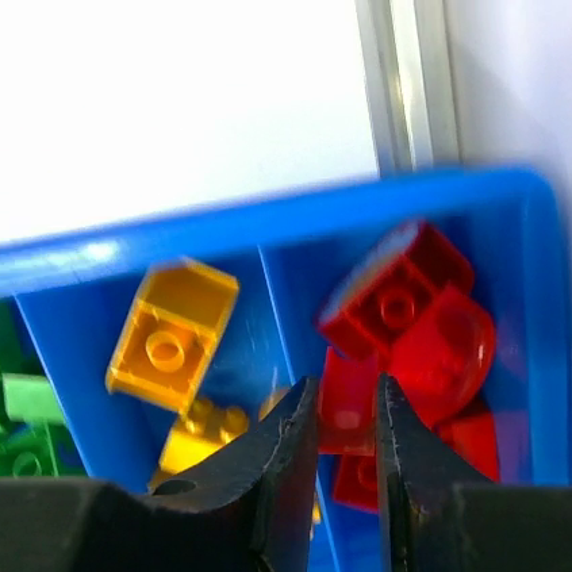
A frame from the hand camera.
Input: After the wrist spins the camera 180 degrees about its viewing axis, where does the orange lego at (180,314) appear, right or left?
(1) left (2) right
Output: (2) right
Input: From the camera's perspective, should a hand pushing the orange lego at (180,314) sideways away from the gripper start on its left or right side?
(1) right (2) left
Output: (1) right
